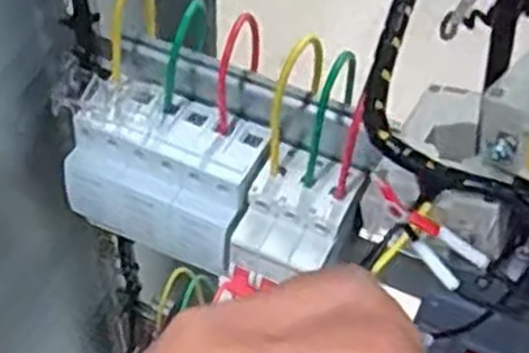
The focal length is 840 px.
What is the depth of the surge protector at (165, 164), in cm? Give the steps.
Edges: (72, 117), (251, 185)
True size ≈ 11.6 cm
Size in the image = √((251 - 72)² + (185 - 117)²) = 191 px
Distance = focal length · true size / size in the image = 840 · 11.6 / 191 = 51.0 cm
